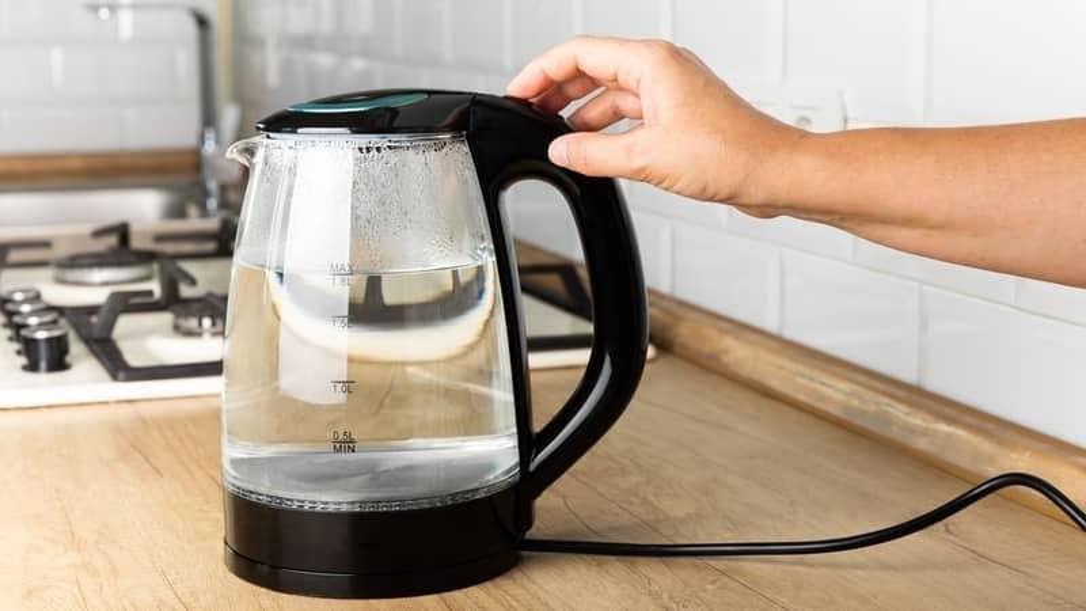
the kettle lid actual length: 10.4 centimetres
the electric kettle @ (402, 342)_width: 20.2 centimetres
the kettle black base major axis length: 14.3 centimetres
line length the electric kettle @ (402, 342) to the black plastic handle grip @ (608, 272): 10.9 centimetres
